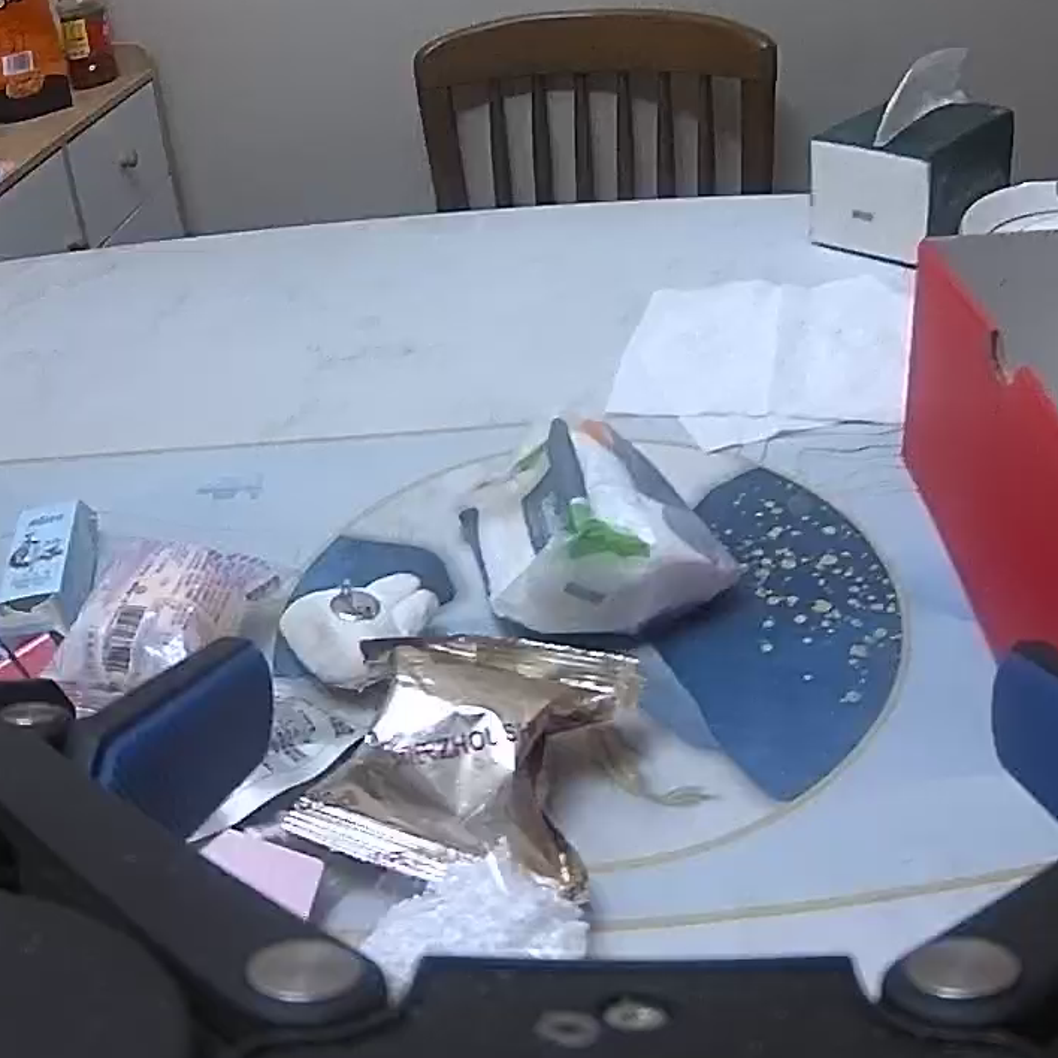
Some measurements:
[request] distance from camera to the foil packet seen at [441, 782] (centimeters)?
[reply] 31.3 cm.
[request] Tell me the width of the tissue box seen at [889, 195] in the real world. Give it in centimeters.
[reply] 9.2 cm.
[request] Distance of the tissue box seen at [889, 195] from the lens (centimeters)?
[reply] 68.0 cm.
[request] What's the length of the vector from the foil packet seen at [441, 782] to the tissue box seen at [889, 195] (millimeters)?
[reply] 487 mm.
